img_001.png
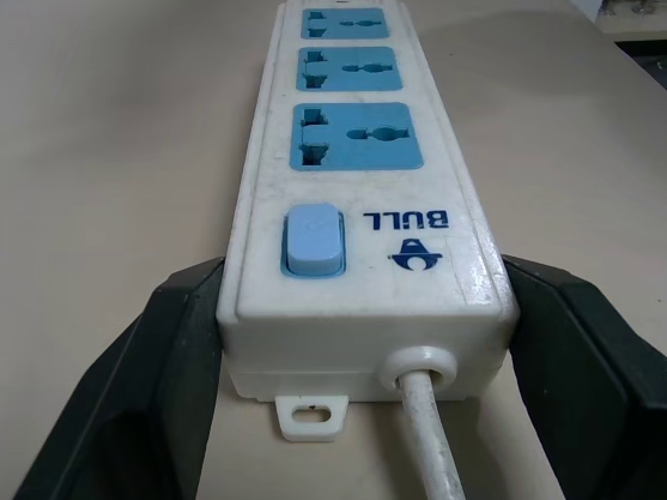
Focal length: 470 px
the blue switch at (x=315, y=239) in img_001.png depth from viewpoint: 91 millimetres
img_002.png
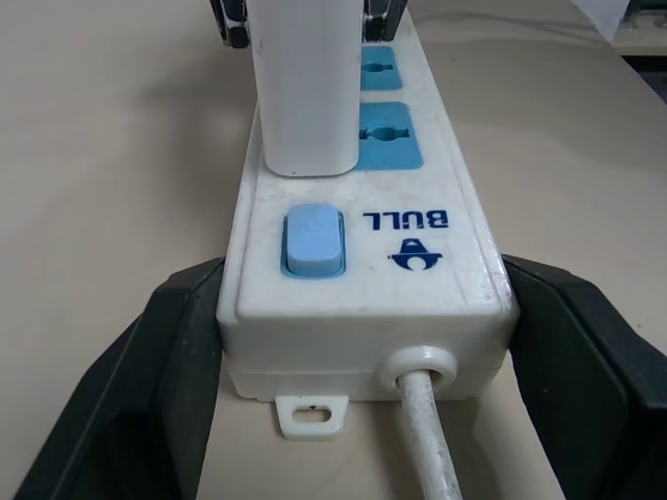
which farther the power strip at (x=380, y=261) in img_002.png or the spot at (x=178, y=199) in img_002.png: the spot at (x=178, y=199) in img_002.png
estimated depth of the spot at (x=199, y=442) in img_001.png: 77 millimetres
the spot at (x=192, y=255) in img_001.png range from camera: 139 millimetres
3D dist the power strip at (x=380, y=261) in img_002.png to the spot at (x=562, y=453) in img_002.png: 44 millimetres
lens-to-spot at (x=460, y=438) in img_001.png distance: 102 millimetres
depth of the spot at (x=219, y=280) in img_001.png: 91 millimetres
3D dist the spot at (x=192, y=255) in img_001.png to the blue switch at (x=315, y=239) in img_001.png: 61 millimetres
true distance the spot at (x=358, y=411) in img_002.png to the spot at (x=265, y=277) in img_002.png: 39 millimetres
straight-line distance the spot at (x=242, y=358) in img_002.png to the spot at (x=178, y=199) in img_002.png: 80 millimetres
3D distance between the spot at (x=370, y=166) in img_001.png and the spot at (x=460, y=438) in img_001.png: 64 millimetres
